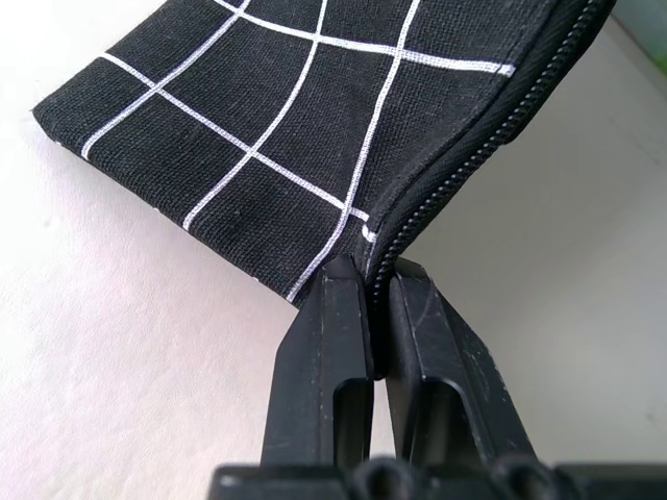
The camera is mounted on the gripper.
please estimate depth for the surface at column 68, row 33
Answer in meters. 0.139 meters
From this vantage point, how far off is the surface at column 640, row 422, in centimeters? 13.8 centimeters
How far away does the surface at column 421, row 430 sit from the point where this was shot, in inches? 2.6 inches
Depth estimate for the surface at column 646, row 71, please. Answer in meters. 0.176 meters
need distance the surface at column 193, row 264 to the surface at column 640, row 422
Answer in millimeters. 159 millimeters
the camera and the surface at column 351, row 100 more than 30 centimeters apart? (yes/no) no
